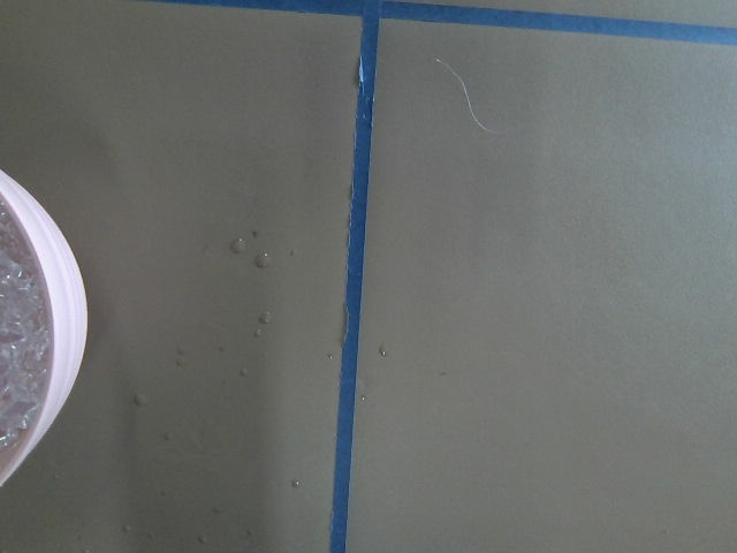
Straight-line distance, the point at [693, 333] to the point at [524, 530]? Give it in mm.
166 millimetres
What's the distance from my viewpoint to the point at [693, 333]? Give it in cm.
33.8 centimetres
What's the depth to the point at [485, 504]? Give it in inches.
13.5 inches
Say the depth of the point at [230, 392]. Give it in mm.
333 millimetres
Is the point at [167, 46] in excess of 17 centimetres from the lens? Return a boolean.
true
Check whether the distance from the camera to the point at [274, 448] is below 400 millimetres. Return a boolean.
true
